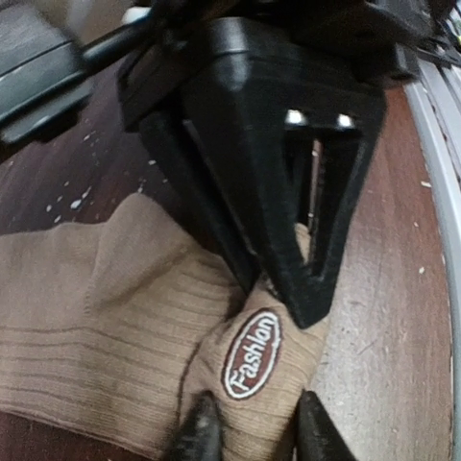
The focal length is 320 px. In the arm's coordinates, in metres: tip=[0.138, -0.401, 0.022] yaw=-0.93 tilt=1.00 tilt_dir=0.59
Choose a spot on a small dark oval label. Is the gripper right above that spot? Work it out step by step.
Small dark oval label: pixel (253, 352)
Spot straight below the gripper: (255, 406)
Gap right in the image ≈ -0.003 m
Gap up in the image ≈ 0.015 m
Image right, in the arm's axes = (cos(yaw), sin(yaw)) = (cos(-0.93), sin(-0.93)) = (0.598, -0.802)
Image up, in the arm's axes = (-sin(yaw), cos(yaw)) = (0.802, 0.598)
Move = gap right * image right + gap up * image up = -0.003 * (0.598, -0.802) + 0.015 * (0.802, 0.598) = (0.010, 0.011) m
Goal = tip + move = (0.138, -0.401) + (0.010, 0.011) = (0.148, -0.390) m
Distance to move = sqrt(0.010^2 + 0.011^2) = 0.015 m
Lined up (within 0.02 m)? 0.015 < 0.02, so yes
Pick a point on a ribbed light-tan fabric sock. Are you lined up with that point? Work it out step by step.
Ribbed light-tan fabric sock: pixel (83, 328)
Spot straight below the gripper: (255, 406)
Gap right in the image ≈ -0.069 m
Gap up in the image ≈ 0.025 m
Image right, in the arm's axes = (cos(yaw), sin(yaw)) = (cos(-0.93), sin(-0.93)) = (0.598, -0.802)
Image up, in the arm's axes = (-sin(yaw), cos(yaw)) = (0.802, 0.598)
Move = gap right * image right + gap up * image up = -0.069 * (0.598, -0.802) + 0.025 * (0.802, 0.598) = (-0.021, 0.070) m
Goal = tip + move = (0.138, -0.401) + (-0.021, 0.070) = (0.117, -0.331) m
Distance to move = sqrt((-0.021)^2 + 0.070^2) = 0.073 m
Lined up (within 0.02 m)? 0.073 >= 0.02, so no
